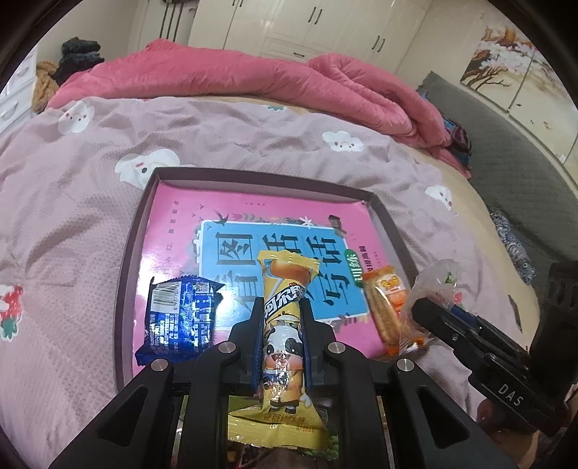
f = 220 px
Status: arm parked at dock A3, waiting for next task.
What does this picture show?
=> Black gripper jaws are over a dark-rimmed tray with a pink and blue inside, which holds colourful packets and rests on a greyish patterned fabric.
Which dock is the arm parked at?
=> Dock A3
Estimate how far from the lens pixel [451, 270] is. Use cm. Leave out the unit.
=> 12.3
how far behind pixel [345, 109], depth-wise, is pixel [412, 106] (cm)? Leave out the unit.
=> 9.5
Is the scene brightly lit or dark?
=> Brightly lit
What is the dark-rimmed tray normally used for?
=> Holding or carrying items
What depth does the camera see the long yellow candy wrapper at [285, 325] at (cm)? Leave out the unit.
=> 8.9
